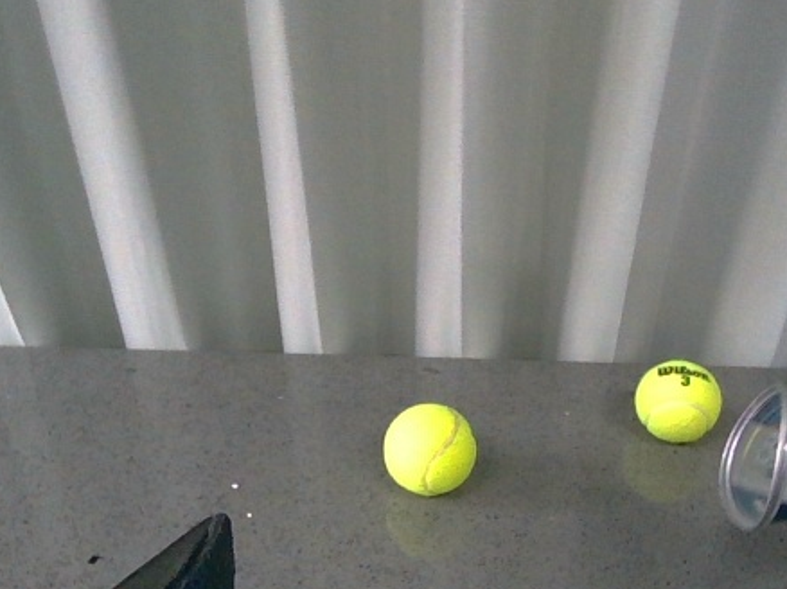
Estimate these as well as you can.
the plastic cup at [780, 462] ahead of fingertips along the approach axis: 19.0 centimetres.
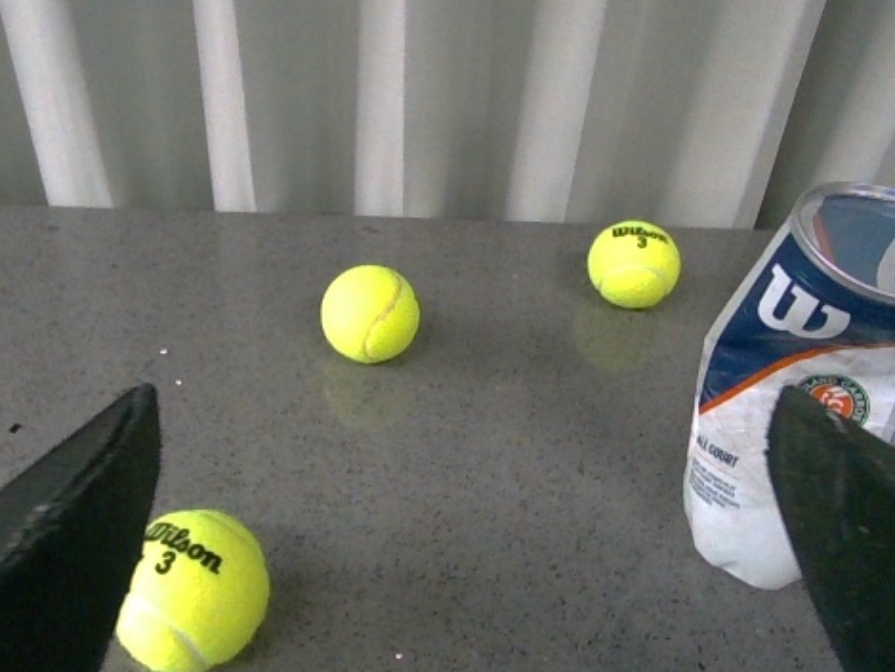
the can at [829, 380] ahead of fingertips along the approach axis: 17.4 centimetres.
